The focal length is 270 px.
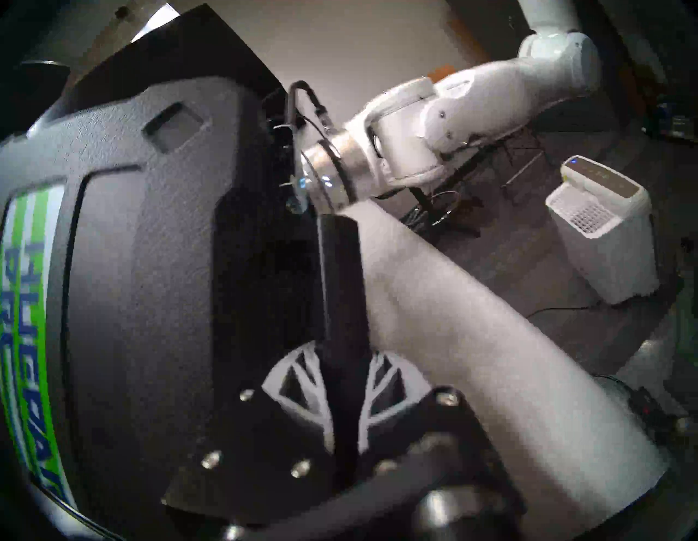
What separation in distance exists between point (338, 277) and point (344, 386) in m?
0.045

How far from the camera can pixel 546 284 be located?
1.127m

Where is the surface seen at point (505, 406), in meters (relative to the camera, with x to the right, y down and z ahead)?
(0.084, 0.072, 0.129)

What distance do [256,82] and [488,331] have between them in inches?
32.96

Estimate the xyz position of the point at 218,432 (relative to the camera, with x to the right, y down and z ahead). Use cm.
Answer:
(-3.4, 4.3, 6.4)

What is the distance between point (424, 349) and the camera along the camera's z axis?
0.201 m

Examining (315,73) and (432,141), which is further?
(315,73)

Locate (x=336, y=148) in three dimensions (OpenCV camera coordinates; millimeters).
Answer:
(-11, -116, 243)

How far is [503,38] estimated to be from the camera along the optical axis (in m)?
1.526

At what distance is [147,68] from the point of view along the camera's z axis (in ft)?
1.696

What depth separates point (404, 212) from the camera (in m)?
2.547

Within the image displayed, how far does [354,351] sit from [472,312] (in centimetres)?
12.3

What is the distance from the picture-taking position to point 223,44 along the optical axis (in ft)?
2.014

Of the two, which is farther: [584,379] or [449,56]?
[449,56]

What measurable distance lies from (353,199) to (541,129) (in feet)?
8.982

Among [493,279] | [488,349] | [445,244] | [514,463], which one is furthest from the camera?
[445,244]

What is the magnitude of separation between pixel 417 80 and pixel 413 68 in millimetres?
2430

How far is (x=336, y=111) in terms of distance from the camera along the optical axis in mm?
2170

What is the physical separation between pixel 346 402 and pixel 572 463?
10.3 centimetres

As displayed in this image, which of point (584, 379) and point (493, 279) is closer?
point (584, 379)

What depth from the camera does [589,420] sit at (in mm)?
94

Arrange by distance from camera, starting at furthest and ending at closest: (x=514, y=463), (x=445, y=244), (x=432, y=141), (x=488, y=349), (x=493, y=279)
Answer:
(x=445, y=244)
(x=493, y=279)
(x=432, y=141)
(x=488, y=349)
(x=514, y=463)

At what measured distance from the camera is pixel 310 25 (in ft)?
5.979
